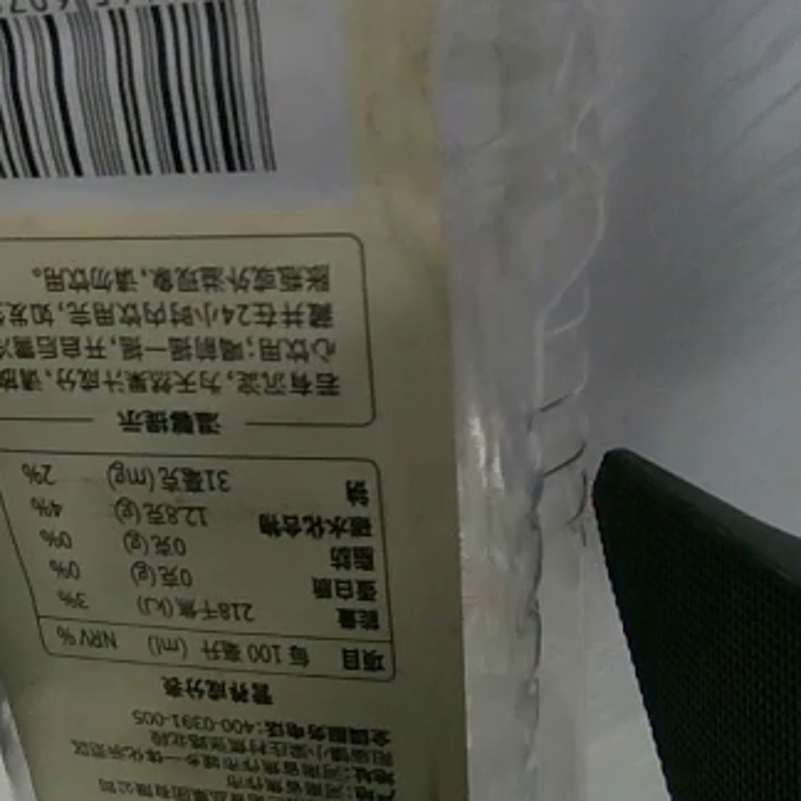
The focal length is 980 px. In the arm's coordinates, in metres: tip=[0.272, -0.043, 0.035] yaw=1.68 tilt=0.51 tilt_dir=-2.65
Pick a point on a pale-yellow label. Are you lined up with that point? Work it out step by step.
Pale-yellow label: pixel (184, 221)
Where the gripper would land: (317, 451)
Gap right in the picture: about 0.002 m
Gap up in the picture: about 0.053 m
Picture right, in the arm's axes = (cos(yaw), sin(yaw)) = (cos(1.68), sin(1.68)) = (-0.109, 0.994)
Picture up, in the arm's axes = (-sin(yaw), cos(yaw)) = (-0.994, -0.109)
Move = gap right * picture right + gap up * picture up = 0.002 * (-0.109, 0.994) + 0.053 * (-0.994, -0.109) = (-0.053, -0.004) m
New position = tip + move = (0.272, -0.043) + (-0.053, -0.004) = (0.219, -0.047) m
Distance to move = sqrt((-0.053)^2 + (-0.004)^2) = 0.053 m
Lined up (within 0.02 m)? 0.053 >= 0.02, so no
